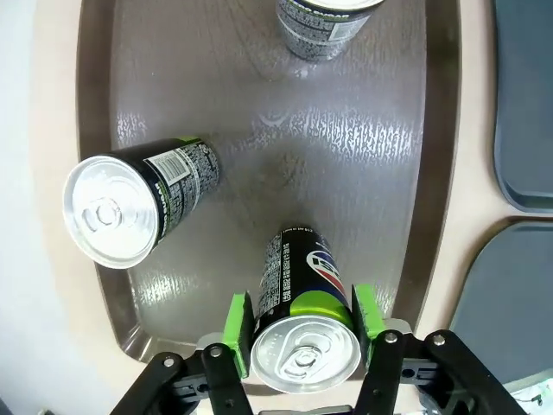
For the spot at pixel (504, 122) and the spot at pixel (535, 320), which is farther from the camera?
the spot at pixel (535, 320)

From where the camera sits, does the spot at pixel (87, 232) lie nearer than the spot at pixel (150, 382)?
nope

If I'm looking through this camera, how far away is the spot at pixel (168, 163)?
146 millimetres

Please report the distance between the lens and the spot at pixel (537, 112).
203 millimetres

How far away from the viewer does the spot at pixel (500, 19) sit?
180 millimetres

